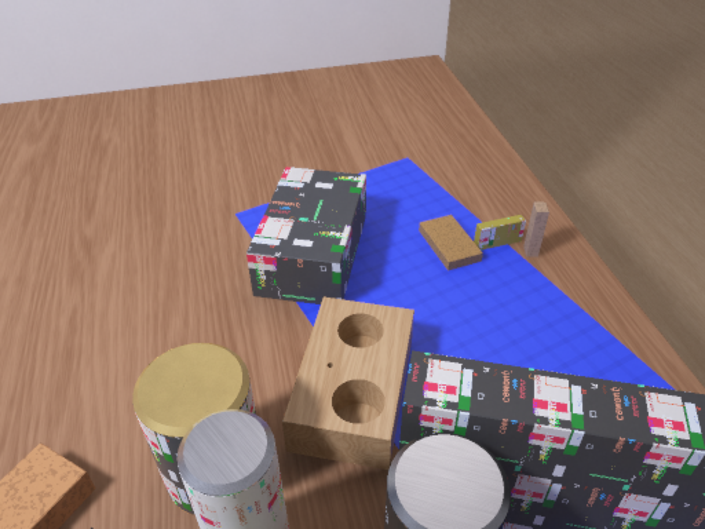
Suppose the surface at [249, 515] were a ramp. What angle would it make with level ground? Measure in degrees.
90
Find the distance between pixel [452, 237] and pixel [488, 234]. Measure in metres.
0.04
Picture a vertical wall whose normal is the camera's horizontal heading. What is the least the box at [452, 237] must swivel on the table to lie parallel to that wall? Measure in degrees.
69
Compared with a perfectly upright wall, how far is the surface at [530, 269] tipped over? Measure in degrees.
88
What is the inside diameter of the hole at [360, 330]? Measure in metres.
0.04
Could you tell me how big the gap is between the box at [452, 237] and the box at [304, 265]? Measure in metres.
0.06
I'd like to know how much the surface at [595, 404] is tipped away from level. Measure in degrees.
0
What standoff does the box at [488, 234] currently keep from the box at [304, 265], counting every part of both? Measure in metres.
0.12
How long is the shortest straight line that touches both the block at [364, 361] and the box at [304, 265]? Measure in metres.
0.03
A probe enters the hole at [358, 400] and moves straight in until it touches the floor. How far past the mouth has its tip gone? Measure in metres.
0.03
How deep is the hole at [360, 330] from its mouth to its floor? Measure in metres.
0.03
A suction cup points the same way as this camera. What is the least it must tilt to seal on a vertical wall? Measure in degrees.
42
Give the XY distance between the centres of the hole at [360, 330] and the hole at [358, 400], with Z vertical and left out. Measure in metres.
0.07
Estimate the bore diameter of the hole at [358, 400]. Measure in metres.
0.04
